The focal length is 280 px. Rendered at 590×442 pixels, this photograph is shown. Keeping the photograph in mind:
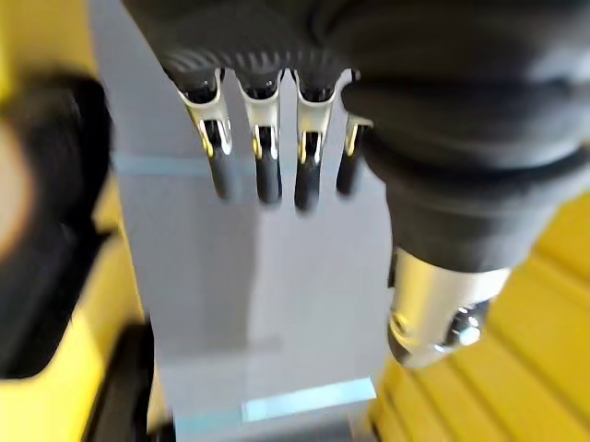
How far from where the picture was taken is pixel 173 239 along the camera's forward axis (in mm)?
693

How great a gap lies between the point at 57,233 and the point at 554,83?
27.2cm

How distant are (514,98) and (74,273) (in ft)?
0.853

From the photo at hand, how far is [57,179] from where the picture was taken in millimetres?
203

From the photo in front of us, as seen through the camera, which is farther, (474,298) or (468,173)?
(474,298)

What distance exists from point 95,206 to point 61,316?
0.323 feet

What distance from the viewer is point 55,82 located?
8.32 inches

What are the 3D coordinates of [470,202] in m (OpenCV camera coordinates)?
(0.040, -0.007, 0.066)

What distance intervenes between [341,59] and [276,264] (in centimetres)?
80.0

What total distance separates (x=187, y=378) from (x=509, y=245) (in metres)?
1.145

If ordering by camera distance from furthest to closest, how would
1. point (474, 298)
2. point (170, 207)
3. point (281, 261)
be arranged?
point (281, 261)
point (170, 207)
point (474, 298)

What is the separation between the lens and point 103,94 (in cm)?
27.3

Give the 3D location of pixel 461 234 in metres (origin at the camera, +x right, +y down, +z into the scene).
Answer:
(0.049, 0.002, 0.085)

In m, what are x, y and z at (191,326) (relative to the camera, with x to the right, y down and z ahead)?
(-0.352, 0.303, 0.860)

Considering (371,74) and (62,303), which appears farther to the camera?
(62,303)

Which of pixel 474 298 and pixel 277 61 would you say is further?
pixel 474 298

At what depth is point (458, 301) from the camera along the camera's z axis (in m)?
0.158

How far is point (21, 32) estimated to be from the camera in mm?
181

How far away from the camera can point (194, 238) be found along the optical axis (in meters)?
0.708

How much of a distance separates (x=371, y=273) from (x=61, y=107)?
0.936 metres

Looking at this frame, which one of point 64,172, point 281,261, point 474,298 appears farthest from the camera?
point 281,261

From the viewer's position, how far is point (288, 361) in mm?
1116

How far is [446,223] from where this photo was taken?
0.276 feet
